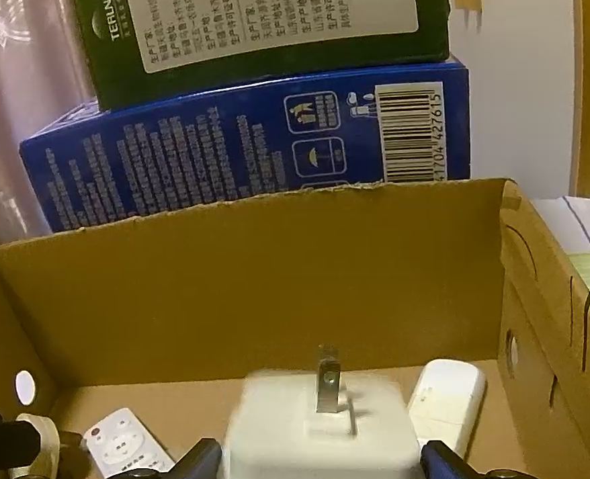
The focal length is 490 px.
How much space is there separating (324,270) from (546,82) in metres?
0.42

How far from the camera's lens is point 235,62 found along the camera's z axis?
266 mm

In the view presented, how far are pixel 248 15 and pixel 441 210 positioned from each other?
146 mm

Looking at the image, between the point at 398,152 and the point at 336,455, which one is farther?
the point at 398,152

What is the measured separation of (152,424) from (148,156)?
0.570ft

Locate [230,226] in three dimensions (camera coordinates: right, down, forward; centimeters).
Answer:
(-3.5, -0.8, 27.6)

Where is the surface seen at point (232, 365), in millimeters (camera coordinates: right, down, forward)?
(-42, 83, 327)

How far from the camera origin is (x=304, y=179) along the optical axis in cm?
29.1

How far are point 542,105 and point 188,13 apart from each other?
1.508 feet

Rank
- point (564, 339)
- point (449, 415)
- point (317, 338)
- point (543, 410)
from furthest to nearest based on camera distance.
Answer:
point (317, 338), point (449, 415), point (543, 410), point (564, 339)

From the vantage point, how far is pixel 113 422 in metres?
0.30

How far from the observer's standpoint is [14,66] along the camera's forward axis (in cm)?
126.5

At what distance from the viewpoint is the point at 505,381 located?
28.2 cm

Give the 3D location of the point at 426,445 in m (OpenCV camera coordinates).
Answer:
(0.033, 0.051, 0.116)

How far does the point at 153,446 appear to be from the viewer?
0.27 metres

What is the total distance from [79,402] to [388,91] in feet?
0.99

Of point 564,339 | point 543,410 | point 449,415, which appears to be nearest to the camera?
point 564,339

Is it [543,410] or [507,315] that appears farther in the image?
[507,315]

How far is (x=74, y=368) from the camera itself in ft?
1.13

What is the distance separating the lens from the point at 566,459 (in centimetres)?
16.5

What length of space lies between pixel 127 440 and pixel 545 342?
24.0cm

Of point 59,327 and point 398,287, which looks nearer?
point 398,287

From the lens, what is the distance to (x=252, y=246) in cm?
28.2
